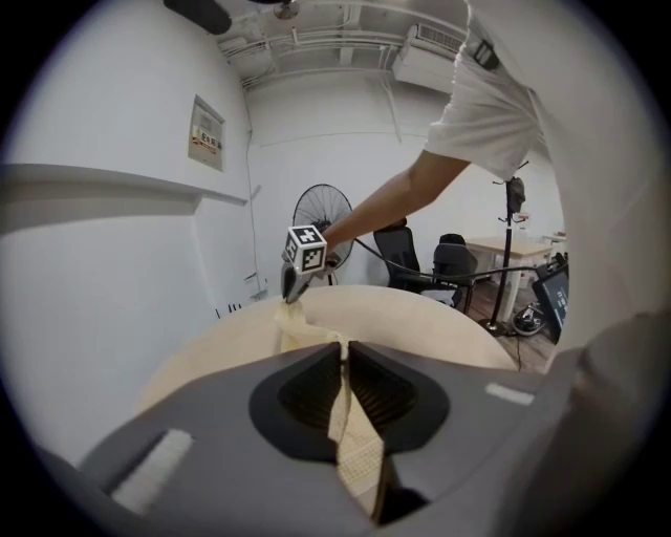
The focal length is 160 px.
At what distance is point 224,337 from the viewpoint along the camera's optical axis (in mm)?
462

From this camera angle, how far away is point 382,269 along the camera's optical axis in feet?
6.142

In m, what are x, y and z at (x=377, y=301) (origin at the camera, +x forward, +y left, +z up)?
(0.612, -0.159, -0.139)

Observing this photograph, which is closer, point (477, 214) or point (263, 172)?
point (263, 172)

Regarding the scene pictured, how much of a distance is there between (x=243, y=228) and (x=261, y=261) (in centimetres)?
42.2

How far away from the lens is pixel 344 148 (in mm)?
1494

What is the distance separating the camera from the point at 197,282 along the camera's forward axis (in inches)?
35.70

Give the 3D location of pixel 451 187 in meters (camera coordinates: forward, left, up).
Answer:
(1.684, -1.484, 1.047)

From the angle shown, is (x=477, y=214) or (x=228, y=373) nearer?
(x=228, y=373)

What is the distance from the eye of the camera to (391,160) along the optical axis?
1.563 m

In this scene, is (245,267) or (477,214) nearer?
(245,267)

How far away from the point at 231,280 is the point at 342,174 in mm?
1515

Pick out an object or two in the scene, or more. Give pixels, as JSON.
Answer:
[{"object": "wall notice", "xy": [207, 132]}]

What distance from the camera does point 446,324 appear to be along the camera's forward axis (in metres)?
0.410

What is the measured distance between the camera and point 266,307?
66.3cm

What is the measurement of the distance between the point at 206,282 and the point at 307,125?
1864 mm

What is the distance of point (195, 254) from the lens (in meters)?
0.909

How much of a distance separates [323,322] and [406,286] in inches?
30.43
